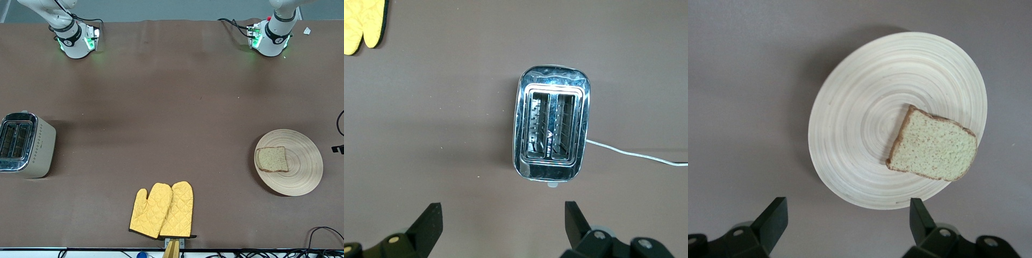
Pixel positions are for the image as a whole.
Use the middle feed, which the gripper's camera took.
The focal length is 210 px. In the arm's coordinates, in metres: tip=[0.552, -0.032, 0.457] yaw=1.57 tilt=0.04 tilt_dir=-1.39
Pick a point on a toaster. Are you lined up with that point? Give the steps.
Toaster: at (553, 132)
Where the gripper would land: (516, 141)
Gap right in the picture ≈ 0.076 m
Gap up in the picture ≈ 0.021 m
Picture right, in the arm's axes = (cos(yaw), sin(yaw)) = (cos(1.57), sin(1.57)) = (0.001, 1.000)
Picture up, in the arm's axes = (-sin(yaw), cos(yaw)) = (-1.000, 0.001)
Move = gap right * picture right + gap up * picture up = 0.076 * (0.001, 1.000) + 0.021 * (-1.000, 0.001) = (-0.021, 0.076) m
Goal = tip + move = (0.552, -0.032) + (-0.021, 0.076) = (0.531, 0.044) m
Distance to move = sqrt((-0.021)^2 + 0.076^2) = 0.079 m
Lined up (within 0.02 m)? 0.079 >= 0.02, so no
